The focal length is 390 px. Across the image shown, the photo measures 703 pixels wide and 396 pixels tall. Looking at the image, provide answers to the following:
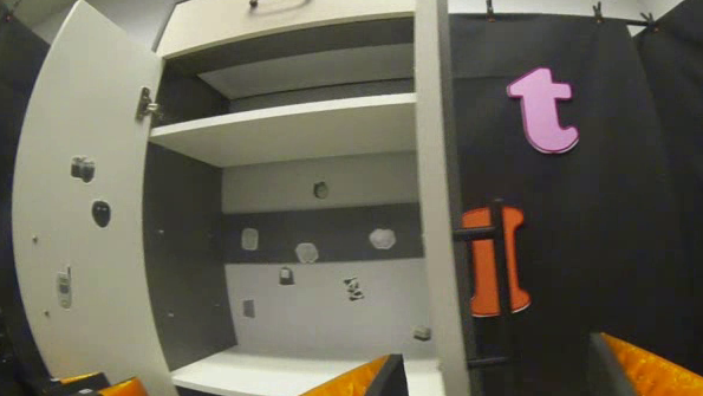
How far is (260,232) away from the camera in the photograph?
822mm

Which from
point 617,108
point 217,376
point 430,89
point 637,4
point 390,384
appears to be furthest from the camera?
point 637,4

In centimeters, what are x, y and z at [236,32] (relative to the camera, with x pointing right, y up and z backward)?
(-21.1, 29.3, -55.0)

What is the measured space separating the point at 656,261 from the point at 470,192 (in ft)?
1.884

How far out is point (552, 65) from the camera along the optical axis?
0.939m

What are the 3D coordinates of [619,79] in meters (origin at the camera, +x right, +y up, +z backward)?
(0.769, 0.417, -0.861)

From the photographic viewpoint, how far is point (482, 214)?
94.8 centimetres

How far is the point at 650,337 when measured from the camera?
0.727 metres

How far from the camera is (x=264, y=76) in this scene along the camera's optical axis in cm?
71.9

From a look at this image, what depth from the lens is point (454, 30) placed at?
3.457 feet

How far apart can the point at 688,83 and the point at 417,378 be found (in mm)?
1078

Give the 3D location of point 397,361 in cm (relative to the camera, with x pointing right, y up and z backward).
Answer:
(1.5, -7.8, -14.7)

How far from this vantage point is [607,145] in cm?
85.4

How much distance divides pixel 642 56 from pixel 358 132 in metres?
1.027

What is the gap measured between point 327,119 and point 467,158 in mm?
571

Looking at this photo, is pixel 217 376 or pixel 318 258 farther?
pixel 318 258

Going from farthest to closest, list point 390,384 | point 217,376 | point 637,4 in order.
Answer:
point 637,4 > point 217,376 > point 390,384

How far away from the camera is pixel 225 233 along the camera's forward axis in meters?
0.844

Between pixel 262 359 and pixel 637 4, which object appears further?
pixel 637 4

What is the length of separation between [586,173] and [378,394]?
0.986m

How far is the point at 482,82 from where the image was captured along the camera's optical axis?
3.259 ft

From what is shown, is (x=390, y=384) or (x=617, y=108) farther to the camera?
(x=617, y=108)

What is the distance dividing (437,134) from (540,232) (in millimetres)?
839
